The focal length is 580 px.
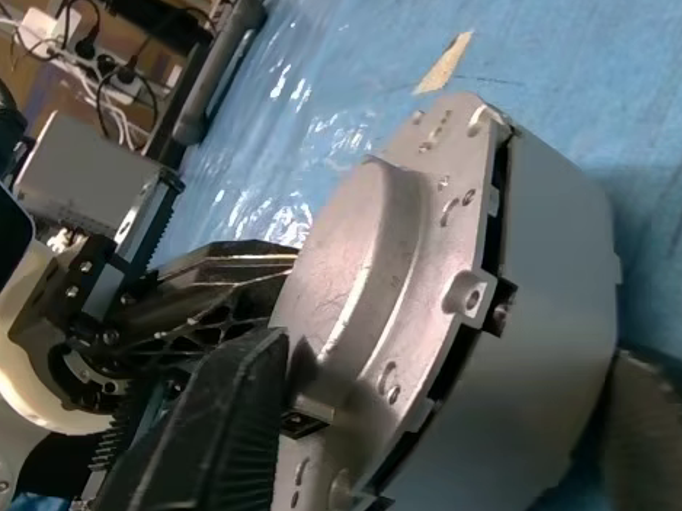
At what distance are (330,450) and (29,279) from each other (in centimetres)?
14.1

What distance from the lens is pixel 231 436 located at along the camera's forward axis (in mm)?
69

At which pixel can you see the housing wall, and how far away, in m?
[553, 288], 0.086 m

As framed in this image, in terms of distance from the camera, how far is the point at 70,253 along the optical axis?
189 mm

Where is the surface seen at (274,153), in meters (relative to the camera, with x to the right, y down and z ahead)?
(-0.046, -0.071, 0.407)

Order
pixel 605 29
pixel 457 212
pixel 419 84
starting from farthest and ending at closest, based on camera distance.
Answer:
pixel 419 84
pixel 605 29
pixel 457 212

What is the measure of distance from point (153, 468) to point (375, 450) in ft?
0.11

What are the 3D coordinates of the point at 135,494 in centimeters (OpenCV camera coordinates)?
(-2.2, 2.6, 6.1)

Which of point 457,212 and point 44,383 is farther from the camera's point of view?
point 44,383

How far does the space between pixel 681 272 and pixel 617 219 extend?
2.1 cm

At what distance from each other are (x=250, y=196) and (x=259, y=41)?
36.8 cm

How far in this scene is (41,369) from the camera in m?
0.19

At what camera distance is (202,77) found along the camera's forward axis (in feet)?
2.50

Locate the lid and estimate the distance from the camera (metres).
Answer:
(374, 288), 0.097 metres

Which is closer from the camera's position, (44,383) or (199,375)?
(199,375)

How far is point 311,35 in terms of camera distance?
454mm

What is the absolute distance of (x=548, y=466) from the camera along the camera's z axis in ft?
0.28

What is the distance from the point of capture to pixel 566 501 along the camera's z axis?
98mm

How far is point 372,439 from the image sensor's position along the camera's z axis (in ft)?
0.28
